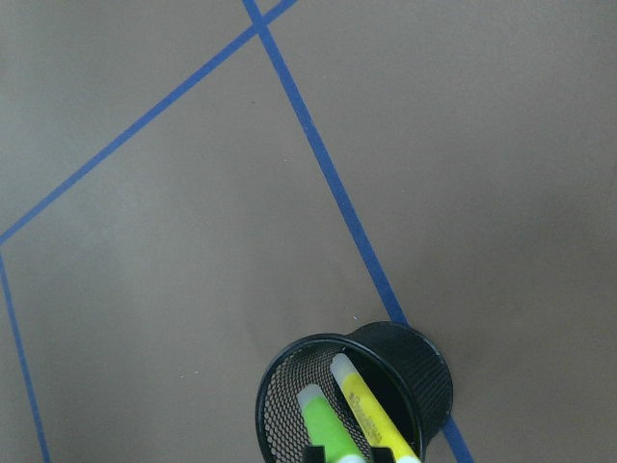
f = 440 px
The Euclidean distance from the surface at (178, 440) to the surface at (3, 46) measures 503 mm.
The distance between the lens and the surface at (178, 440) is 379 mm.
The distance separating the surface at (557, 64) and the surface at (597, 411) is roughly 206 mm.
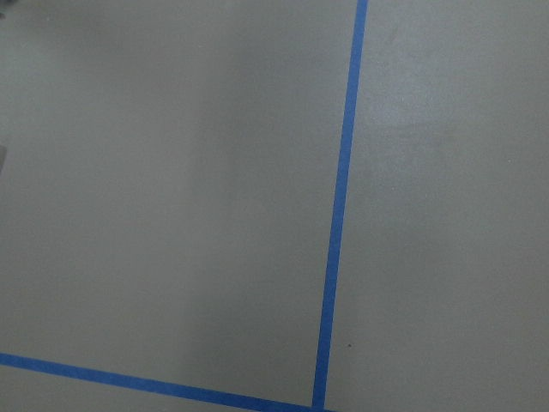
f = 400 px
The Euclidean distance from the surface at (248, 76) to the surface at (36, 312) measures 301 mm.
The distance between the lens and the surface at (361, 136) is 365 mm.
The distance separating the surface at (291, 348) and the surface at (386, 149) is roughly 194 mm.
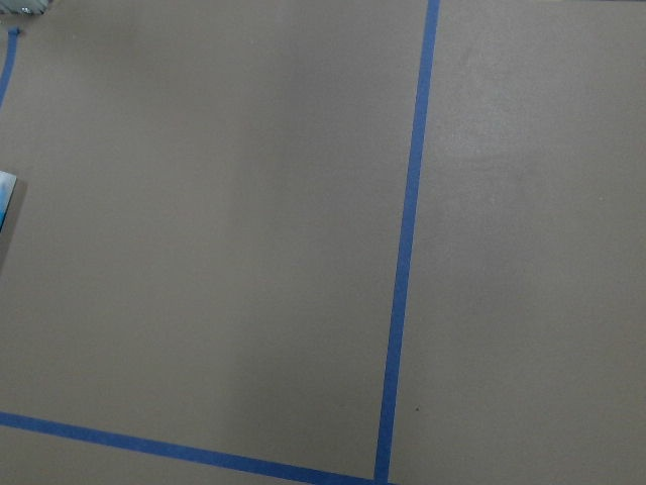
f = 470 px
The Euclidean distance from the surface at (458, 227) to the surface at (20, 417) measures 385 mm.
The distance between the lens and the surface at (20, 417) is 377 mm.
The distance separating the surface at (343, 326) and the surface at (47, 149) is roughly 317 mm.
